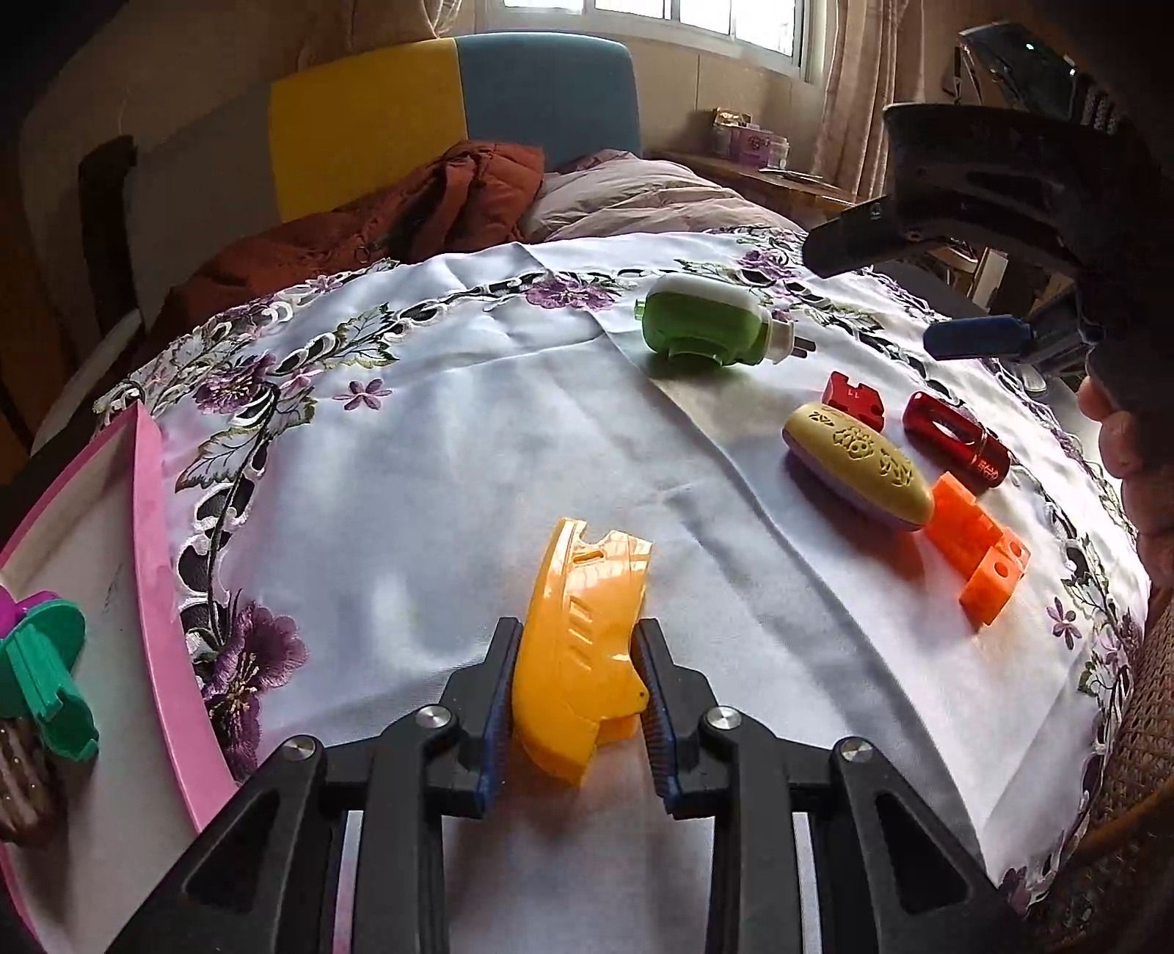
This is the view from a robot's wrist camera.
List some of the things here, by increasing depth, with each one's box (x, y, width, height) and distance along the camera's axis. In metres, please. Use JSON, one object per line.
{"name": "yellow oval soap", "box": [783, 402, 150, 129], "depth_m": 0.150}
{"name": "green plug-in device", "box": [636, 274, 159, 92], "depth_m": 0.191}
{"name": "red plastic block", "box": [822, 371, 62, 61], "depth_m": 0.192}
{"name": "brown jacket", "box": [147, 142, 397, 215], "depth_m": 0.484}

